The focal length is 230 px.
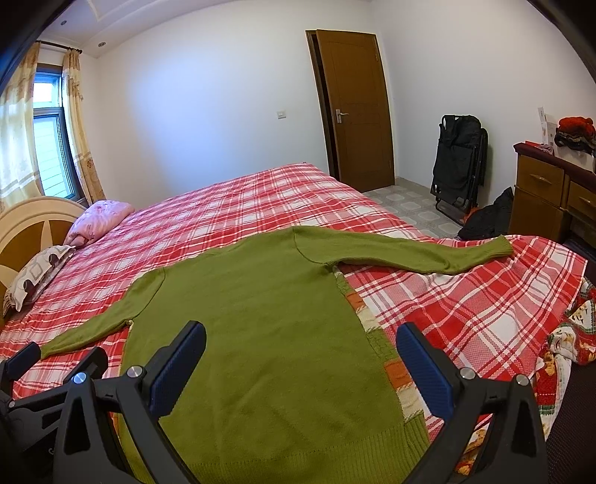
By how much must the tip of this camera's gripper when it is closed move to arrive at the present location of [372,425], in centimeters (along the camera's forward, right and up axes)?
(5.9, 7.6, -14.4)

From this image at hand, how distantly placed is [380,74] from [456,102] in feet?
3.726

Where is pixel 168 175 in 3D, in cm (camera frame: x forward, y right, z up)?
(200.9, -138.0, 84.7)

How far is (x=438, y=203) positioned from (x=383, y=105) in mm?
1393

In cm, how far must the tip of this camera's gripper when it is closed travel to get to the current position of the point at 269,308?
22.8

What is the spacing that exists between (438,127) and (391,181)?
1074 mm

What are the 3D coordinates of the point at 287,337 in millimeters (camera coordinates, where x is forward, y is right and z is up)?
(298, -17, -109)

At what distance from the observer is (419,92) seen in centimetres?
171.0

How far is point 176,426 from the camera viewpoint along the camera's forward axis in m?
0.193

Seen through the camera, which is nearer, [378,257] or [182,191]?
[378,257]

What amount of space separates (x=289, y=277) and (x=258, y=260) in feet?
0.316

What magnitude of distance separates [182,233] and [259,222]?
11.73 inches

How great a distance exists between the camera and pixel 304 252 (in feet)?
1.481

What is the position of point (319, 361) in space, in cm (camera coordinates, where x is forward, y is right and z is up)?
(26.1, 2.3, -12.9)

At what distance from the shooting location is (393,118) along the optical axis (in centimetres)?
232.1

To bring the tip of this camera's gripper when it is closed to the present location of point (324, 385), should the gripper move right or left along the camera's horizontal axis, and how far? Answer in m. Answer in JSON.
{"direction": "right", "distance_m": 0.027}

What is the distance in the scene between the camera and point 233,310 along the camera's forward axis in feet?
1.158

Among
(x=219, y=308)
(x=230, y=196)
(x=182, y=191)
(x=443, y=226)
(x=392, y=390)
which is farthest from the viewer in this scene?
(x=182, y=191)

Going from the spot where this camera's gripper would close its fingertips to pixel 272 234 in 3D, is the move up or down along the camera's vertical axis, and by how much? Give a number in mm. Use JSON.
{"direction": "up", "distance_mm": 88}

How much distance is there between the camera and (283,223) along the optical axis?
63.0 cm

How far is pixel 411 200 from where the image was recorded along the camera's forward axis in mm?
2211

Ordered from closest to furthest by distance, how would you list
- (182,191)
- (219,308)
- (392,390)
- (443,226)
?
(392,390), (219,308), (443,226), (182,191)

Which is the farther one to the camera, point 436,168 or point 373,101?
point 373,101

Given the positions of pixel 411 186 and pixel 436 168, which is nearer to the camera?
pixel 436 168

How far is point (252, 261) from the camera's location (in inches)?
18.23

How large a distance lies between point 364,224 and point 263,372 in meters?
0.412

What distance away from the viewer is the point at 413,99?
6.076 ft
